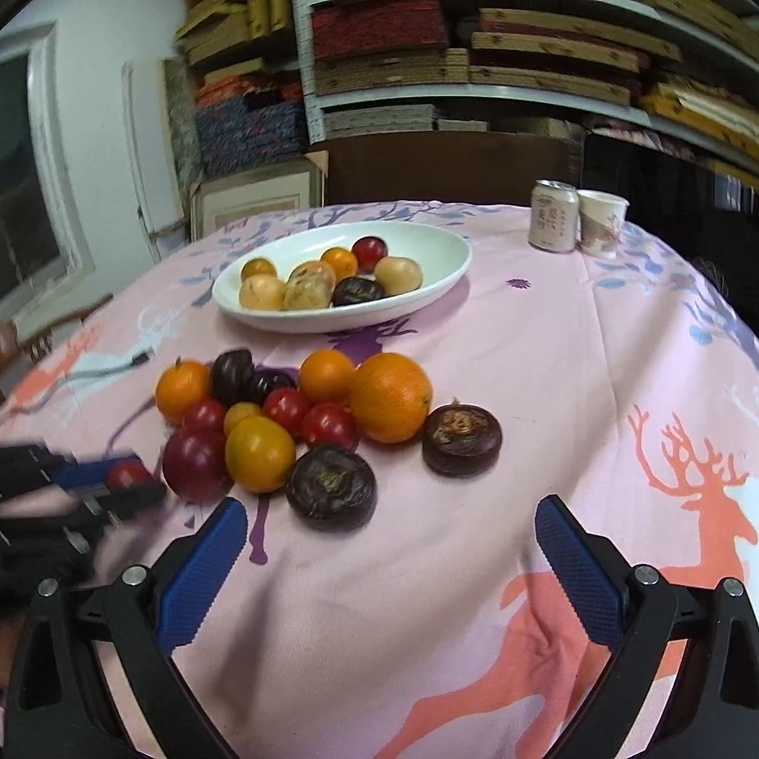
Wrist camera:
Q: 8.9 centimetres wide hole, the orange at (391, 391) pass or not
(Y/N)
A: Y
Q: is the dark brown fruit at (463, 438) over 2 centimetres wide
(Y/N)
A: Y
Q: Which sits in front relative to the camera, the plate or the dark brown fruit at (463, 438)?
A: The dark brown fruit
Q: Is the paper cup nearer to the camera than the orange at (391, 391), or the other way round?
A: The orange
